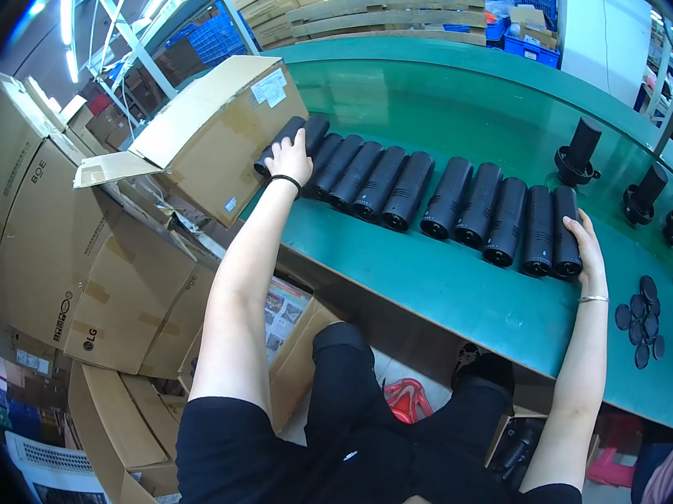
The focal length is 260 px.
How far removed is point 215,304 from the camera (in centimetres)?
28.1

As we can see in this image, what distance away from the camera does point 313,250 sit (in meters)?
0.501

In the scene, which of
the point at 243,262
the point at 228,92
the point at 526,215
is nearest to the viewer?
the point at 243,262

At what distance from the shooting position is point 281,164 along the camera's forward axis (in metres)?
0.434

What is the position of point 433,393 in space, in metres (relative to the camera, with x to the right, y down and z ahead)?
(0.391, 0.583, 0.894)

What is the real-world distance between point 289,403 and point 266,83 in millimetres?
975

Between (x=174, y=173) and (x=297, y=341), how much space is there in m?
0.626

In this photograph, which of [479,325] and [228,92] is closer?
[479,325]

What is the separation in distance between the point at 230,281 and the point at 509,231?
0.408 m

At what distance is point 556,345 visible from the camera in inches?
11.00

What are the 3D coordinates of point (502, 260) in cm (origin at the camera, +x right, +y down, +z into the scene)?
(26.1, 1.3, 35.1)

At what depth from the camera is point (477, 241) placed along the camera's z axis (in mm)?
384

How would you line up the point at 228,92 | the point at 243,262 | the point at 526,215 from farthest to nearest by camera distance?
the point at 228,92
the point at 526,215
the point at 243,262

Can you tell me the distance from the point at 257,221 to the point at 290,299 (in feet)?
2.205

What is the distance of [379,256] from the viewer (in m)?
0.453

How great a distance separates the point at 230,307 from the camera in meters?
0.279

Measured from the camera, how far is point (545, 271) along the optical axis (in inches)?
12.39

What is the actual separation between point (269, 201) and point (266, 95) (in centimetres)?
32.8

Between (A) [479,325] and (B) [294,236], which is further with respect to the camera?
(B) [294,236]

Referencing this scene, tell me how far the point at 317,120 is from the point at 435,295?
1.479 feet

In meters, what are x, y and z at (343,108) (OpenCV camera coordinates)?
(0.040, -1.152, 1.853)

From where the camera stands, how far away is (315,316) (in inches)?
34.00
